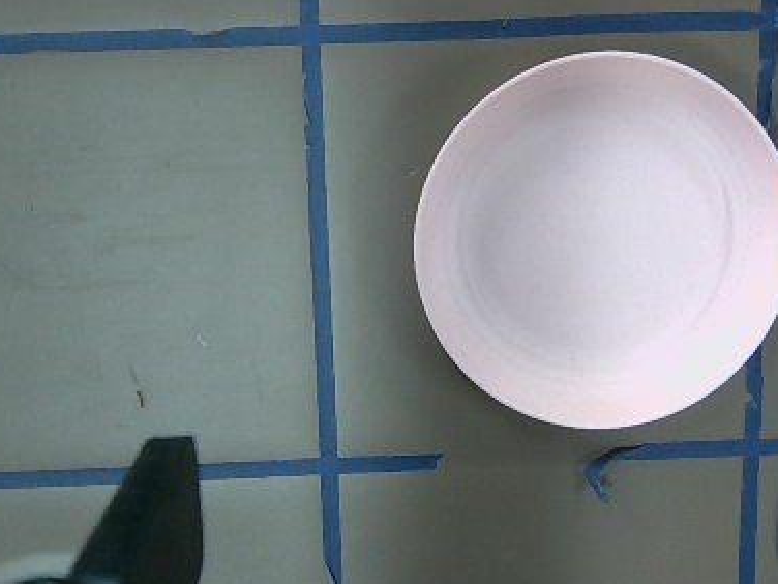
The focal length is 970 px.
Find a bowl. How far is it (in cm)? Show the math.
Position in the image: (605, 218)
Opposite edges: (604, 52), (604, 427)
Apparent span = 427 − 52 = 375 px
Physical span ≈ 19.6 cm
Distance = focal length × physical span ÷ apparent span = 970 × 19.6 ÷ 375 = 50.7 cm
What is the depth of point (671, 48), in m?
0.506
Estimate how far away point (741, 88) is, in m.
0.512
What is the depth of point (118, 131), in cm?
50.5
